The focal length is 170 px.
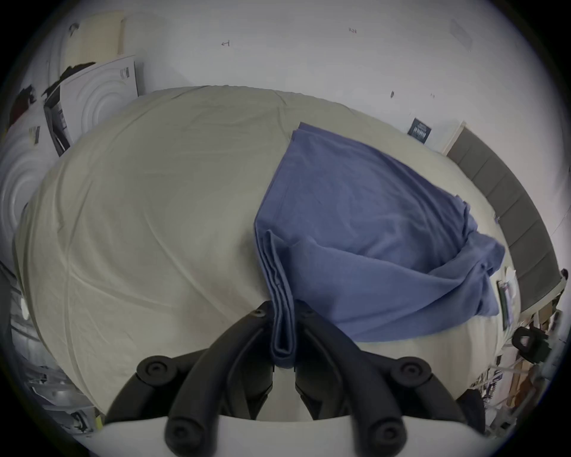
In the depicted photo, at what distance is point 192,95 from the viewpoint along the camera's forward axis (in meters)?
0.459

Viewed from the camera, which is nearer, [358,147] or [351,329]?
[351,329]

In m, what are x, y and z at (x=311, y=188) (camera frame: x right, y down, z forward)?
(0.033, -0.052, 0.214)

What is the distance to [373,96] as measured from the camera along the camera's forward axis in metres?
0.690

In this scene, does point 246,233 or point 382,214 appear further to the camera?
point 382,214

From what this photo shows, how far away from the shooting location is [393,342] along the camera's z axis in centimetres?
12.2

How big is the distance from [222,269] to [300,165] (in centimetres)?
18.3

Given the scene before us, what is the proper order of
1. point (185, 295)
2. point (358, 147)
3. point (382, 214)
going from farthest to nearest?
point (358, 147)
point (382, 214)
point (185, 295)

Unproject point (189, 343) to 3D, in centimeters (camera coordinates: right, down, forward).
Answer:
(-7.5, 8.9, 9.8)

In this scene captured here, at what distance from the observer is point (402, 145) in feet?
1.606

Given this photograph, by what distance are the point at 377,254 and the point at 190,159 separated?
0.277m

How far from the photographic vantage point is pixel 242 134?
273mm

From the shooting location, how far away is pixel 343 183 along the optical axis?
0.762 feet

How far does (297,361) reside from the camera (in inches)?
2.99

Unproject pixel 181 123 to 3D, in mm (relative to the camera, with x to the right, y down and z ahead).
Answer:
(-235, -238, 285)

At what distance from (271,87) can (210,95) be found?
1.401 feet

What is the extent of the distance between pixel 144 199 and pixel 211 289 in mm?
146

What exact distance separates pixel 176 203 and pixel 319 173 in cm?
19.5

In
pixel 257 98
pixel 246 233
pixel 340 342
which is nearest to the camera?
pixel 340 342

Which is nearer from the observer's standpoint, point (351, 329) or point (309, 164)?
point (351, 329)

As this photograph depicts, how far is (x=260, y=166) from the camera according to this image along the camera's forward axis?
0.741 feet

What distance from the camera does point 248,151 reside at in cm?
24.3

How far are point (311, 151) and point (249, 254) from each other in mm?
210
